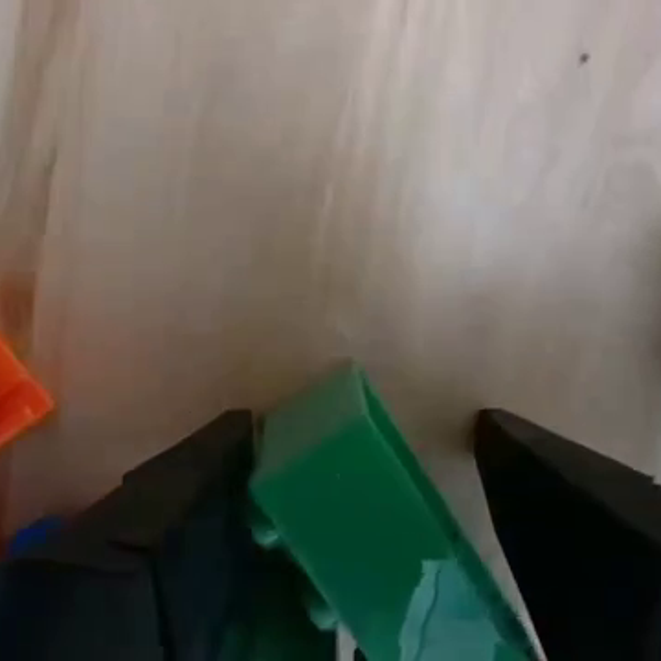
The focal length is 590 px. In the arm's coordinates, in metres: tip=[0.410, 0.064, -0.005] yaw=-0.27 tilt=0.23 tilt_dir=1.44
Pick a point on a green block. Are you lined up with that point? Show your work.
Green block: pixel (349, 502)
Going straight down, the gripper lands at: (370, 433)
Offset right in the picture ≈ -0.005 m
Offset up in the picture ≈ 0.000 m
Picture right, in the arm's axes = (cos(yaw), sin(yaw)) = (cos(-0.27), sin(-0.27)) = (0.964, -0.267)
Picture up, in the arm's axes = (-sin(yaw), cos(yaw)) = (0.267, 0.964)
Move = offset right × picture right + offset up × picture up = -0.005 × (0.964, -0.267) + 0.000 × (0.267, 0.964) = (-0.005, 0.001) m
Goal = tip + move = (0.410, 0.064) + (-0.005, 0.001) = (0.405, 0.065) m
Distance to move = √((-0.005)² + 0.001²) = 0.005 m
Lined up (within 0.02 m)? 0.005 < 0.02, so yes
